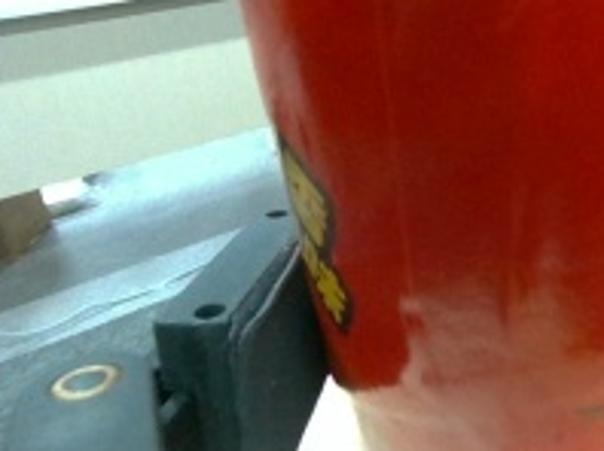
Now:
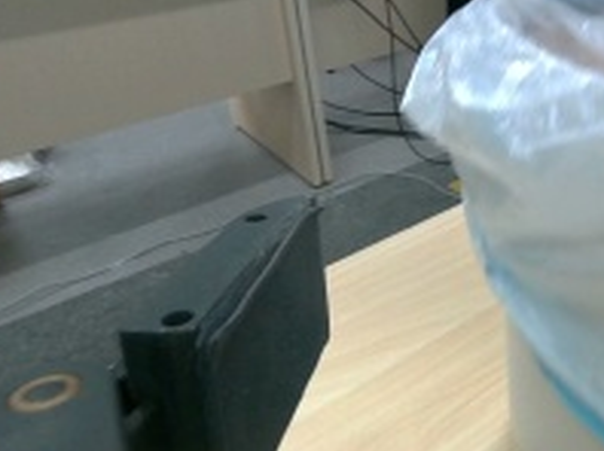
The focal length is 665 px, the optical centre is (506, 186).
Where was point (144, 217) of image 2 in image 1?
[186, 240]
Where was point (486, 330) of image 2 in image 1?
hidden
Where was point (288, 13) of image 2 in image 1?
hidden
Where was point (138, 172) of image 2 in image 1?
[180, 194]
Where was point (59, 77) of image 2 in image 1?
[113, 106]
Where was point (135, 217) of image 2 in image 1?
[177, 240]
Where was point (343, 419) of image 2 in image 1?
out of view
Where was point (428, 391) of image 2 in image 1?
hidden
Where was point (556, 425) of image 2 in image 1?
out of view
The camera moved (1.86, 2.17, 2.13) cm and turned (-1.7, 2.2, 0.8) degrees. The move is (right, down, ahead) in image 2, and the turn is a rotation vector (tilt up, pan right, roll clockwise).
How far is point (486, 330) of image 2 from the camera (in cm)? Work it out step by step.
Match in image 1: hidden, so can't triangulate
Estimated depth ~ 44.8 cm
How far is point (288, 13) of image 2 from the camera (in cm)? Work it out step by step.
Match in image 1: hidden, so can't triangulate
Estimated depth ~ 158.3 cm
